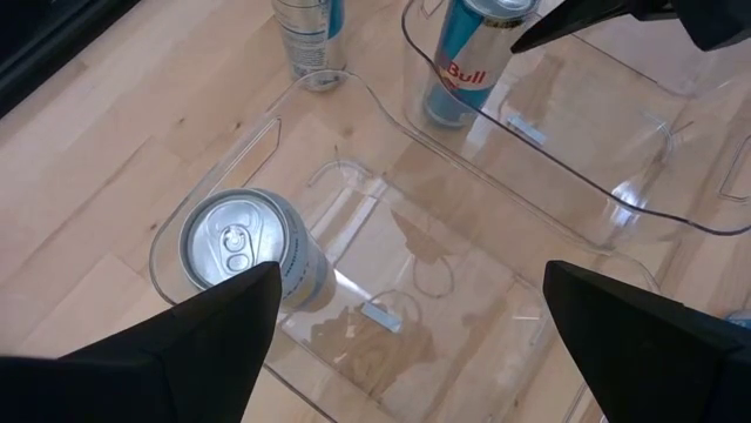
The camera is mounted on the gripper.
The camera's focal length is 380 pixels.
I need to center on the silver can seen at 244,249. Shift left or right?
left
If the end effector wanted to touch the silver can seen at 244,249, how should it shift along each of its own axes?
left: 7.8 cm, then down: 2.6 cm, then forward: 7.7 cm
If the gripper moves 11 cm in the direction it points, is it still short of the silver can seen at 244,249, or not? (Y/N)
N
